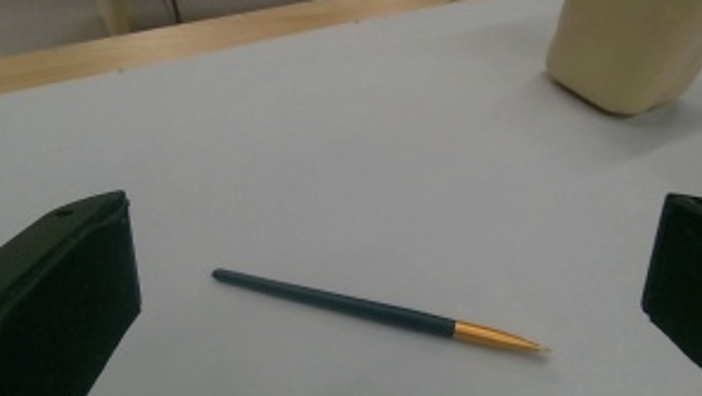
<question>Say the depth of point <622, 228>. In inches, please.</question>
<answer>11.2 inches</answer>
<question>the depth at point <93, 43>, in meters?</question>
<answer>0.429 meters</answer>
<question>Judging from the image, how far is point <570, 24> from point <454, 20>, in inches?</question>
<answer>5.1 inches</answer>
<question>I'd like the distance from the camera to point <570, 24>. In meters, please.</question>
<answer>0.357 meters</answer>
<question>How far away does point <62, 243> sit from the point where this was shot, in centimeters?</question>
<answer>7.2 centimeters</answer>
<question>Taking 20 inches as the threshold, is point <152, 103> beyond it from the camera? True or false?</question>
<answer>false</answer>
